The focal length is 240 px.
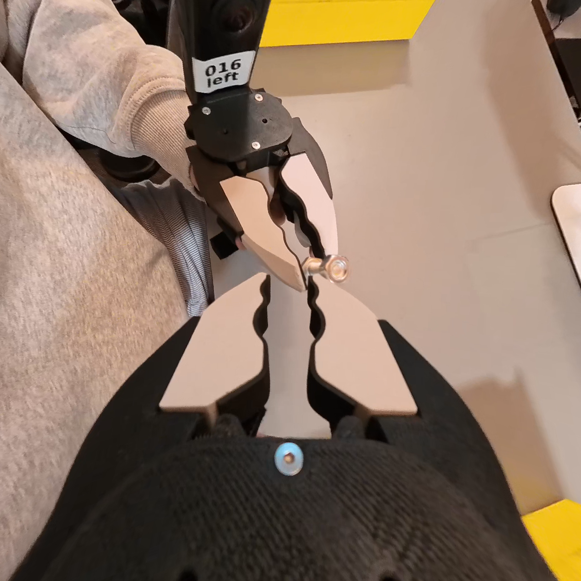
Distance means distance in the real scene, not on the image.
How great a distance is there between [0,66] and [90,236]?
138 mm

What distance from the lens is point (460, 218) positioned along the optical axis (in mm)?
332

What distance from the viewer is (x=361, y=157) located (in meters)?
0.33

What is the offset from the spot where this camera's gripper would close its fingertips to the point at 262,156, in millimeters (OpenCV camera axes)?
(-20, -91, 32)

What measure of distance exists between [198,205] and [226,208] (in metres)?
0.24

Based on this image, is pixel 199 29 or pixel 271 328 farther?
pixel 271 328

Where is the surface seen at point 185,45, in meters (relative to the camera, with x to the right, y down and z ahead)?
(-0.059, -0.139, 0.138)

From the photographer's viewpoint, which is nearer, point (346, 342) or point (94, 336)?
point (346, 342)

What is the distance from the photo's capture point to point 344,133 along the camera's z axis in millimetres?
335

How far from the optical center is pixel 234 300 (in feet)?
0.35

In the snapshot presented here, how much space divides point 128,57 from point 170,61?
0.03 m

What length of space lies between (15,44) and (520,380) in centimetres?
62.3

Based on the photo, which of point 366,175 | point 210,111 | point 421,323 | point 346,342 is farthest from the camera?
point 366,175

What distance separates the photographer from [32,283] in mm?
200

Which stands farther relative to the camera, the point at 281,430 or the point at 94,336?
the point at 281,430

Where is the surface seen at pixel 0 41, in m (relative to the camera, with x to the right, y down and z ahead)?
(-0.243, -0.209, 0.205)

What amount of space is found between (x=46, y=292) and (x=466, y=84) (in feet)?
1.96

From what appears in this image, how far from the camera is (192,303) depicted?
0.34 m

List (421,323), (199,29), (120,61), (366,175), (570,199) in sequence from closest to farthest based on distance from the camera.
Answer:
(199,29)
(120,61)
(421,323)
(366,175)
(570,199)

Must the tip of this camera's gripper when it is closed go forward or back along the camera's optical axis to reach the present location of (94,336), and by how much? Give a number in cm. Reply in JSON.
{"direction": "forward", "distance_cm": 8.2}

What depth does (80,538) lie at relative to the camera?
40 mm

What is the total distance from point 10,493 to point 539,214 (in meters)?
0.60

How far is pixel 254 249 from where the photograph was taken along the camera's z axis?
162mm

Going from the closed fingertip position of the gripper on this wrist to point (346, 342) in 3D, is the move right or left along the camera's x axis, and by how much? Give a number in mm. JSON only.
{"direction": "right", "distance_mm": 20}

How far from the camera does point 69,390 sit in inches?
7.63

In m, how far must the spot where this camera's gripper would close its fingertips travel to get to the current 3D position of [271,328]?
0.14

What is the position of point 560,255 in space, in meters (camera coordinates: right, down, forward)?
(0.376, -0.049, 0.339)
